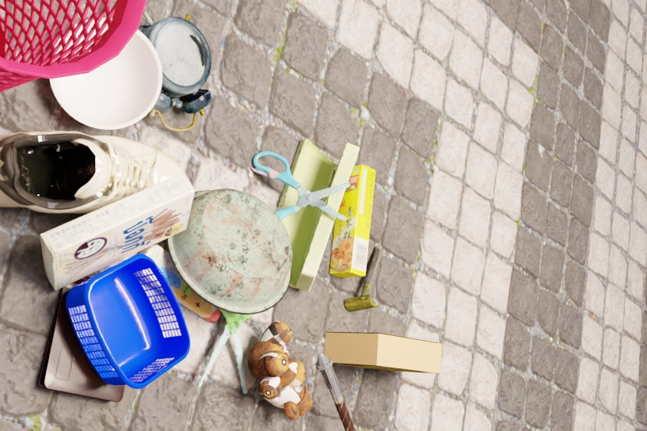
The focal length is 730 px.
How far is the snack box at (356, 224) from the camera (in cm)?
96.2
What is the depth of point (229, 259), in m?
0.778
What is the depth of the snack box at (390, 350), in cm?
94.2
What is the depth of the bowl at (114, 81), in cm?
73.5
